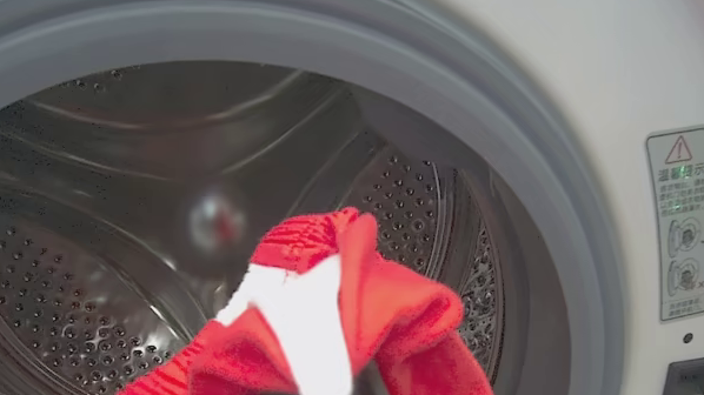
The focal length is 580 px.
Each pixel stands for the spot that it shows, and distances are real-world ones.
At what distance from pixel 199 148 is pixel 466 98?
1.023ft

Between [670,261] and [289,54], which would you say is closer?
[289,54]

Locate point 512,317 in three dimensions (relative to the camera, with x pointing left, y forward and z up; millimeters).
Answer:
(-69, 247, -53)

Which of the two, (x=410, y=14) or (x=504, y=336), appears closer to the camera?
(x=410, y=14)

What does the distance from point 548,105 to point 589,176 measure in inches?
1.23

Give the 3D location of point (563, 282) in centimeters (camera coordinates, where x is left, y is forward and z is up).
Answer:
(-7.6, 20.9, -3.2)

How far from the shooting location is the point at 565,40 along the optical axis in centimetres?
18.7

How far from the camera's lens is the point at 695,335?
23.5cm

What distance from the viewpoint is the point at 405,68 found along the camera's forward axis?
0.569 feet

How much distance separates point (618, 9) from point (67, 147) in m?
0.401

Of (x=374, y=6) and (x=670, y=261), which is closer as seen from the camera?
(x=374, y=6)

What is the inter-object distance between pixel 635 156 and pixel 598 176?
0.015 meters

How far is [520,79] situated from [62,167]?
0.389 meters

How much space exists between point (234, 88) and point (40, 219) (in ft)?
0.652

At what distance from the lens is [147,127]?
17.17 inches

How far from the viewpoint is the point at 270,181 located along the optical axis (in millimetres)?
478

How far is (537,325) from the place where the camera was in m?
0.234

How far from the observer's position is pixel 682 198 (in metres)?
0.215

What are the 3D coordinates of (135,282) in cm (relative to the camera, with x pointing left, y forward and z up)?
(18.8, 49.0, -7.5)

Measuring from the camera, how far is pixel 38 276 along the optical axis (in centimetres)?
46.8

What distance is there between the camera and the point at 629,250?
217mm
